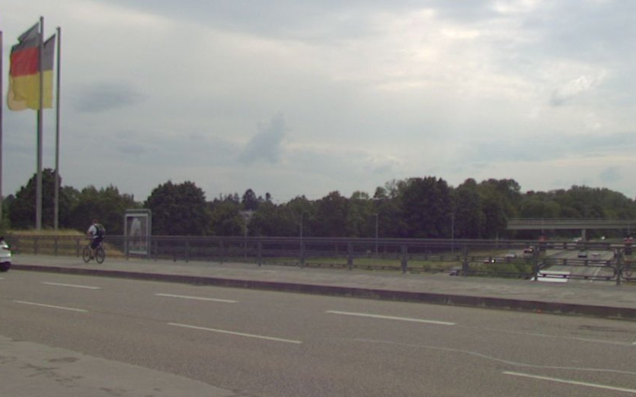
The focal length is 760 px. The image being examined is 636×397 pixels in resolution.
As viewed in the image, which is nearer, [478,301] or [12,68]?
[478,301]

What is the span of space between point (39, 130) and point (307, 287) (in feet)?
174

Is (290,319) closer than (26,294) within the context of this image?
Yes

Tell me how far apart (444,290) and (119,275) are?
12324 millimetres

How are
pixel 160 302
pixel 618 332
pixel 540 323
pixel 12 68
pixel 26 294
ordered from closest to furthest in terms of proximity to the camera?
pixel 618 332 < pixel 540 323 < pixel 160 302 < pixel 26 294 < pixel 12 68

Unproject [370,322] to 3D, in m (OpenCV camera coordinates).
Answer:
(0.91, 2.11, 13.21)

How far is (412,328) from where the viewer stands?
12.6m

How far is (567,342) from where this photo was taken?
35.0 ft

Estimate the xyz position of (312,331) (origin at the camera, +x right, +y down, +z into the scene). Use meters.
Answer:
(-0.09, 1.99, 11.68)

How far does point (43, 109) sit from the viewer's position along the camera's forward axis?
69.5 m

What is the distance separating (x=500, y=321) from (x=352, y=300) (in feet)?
17.5

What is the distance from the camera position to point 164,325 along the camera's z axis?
1233 cm

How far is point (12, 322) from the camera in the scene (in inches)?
476

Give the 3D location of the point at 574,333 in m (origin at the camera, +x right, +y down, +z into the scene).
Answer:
(4.08, 2.10, 12.17)

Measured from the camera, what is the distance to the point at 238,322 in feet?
42.8

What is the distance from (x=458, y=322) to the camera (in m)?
13.4

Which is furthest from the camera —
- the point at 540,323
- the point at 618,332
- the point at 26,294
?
the point at 26,294

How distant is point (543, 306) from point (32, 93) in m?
60.1

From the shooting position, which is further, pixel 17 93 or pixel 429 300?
pixel 17 93

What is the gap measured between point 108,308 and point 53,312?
1.43m

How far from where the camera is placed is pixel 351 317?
559 inches

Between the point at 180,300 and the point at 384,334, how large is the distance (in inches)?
293

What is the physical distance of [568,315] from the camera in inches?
589
